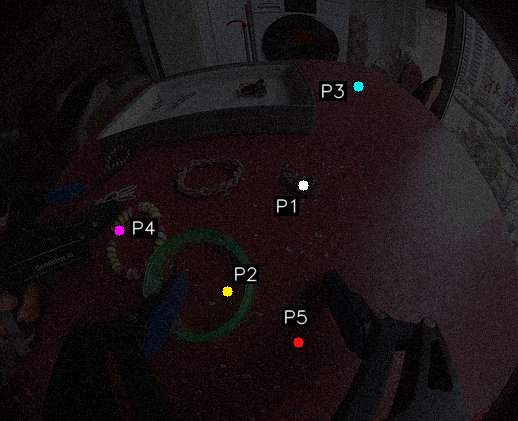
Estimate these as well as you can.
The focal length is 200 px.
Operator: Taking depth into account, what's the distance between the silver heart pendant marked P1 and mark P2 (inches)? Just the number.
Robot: 3.9
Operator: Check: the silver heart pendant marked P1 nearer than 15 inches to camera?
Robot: Yes.
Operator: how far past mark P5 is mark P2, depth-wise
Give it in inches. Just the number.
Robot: 0.9
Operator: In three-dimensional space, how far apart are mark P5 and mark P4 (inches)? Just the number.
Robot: 6.8
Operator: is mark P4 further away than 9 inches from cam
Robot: No.
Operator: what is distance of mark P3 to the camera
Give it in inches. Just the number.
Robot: 11.3
